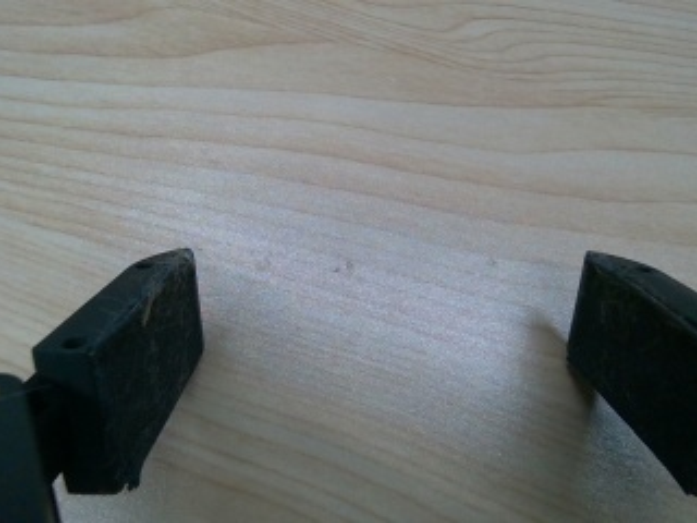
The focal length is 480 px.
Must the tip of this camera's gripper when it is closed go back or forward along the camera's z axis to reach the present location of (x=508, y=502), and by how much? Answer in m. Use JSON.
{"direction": "back", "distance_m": 0.024}

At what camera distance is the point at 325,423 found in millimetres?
95

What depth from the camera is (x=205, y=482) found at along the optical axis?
9.0 centimetres

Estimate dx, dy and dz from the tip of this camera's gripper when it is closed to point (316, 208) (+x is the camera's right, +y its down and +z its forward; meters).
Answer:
(-0.016, -0.020, 0.005)

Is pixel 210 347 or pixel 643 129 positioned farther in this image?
pixel 643 129

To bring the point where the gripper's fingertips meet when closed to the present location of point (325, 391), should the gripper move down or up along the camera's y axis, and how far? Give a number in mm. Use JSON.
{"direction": "down", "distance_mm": 20}

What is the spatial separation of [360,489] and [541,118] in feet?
0.351

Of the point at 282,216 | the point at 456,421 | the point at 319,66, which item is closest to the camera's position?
the point at 456,421

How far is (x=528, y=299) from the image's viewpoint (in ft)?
0.353

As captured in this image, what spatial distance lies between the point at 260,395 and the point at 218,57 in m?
0.102

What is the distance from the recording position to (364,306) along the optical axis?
0.106 metres

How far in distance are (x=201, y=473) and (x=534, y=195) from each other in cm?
10.0

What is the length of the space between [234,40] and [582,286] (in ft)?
0.400

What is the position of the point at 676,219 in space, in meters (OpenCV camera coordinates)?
(0.082, -0.011, 0.118)

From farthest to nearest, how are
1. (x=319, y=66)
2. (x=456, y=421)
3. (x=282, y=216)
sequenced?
(x=319, y=66), (x=282, y=216), (x=456, y=421)

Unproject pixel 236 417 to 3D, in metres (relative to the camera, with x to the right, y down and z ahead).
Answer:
(-0.023, 0.031, 0.095)

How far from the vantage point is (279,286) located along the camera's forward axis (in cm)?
10.8

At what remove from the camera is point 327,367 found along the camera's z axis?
3.93 inches

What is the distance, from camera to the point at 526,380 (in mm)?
99

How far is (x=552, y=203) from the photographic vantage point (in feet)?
0.391

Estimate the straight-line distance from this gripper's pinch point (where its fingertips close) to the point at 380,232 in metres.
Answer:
0.014

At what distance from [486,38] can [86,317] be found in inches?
5.48

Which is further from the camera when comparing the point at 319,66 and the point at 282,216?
the point at 319,66

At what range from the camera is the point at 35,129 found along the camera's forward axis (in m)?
0.128

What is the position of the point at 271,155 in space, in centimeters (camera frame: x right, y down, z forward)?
(-2.0, -2.8, 12.5)

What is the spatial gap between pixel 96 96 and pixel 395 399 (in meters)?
0.117

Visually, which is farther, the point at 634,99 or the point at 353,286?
the point at 634,99
